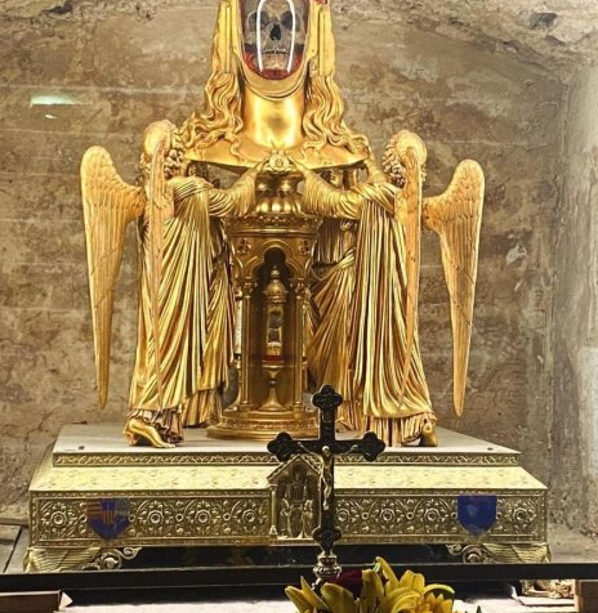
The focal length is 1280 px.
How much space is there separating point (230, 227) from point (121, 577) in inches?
72.7

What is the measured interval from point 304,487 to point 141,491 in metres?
0.52

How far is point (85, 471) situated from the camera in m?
4.07

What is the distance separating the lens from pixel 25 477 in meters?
5.41

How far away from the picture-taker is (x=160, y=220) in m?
4.34

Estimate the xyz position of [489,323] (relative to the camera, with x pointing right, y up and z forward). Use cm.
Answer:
(85, -8, 574)

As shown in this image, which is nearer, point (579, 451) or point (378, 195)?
point (378, 195)

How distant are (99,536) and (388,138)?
8.22ft

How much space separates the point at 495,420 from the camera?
5696mm

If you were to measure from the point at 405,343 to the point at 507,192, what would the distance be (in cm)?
151

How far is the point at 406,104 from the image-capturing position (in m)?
5.76

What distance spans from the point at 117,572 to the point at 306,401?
2.29 m

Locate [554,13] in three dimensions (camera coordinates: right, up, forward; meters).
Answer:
(1.04, 1.19, 5.20)

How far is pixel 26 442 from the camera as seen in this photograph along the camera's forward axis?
17.8ft

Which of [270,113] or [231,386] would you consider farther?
[231,386]

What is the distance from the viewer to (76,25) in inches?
218

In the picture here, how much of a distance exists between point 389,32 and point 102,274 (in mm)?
2064

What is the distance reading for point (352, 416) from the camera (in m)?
4.72

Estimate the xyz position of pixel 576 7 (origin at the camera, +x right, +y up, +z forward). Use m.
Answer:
(1.10, 1.18, 5.06)

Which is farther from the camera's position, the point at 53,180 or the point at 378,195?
the point at 53,180

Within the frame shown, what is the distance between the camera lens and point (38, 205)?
5.50 metres
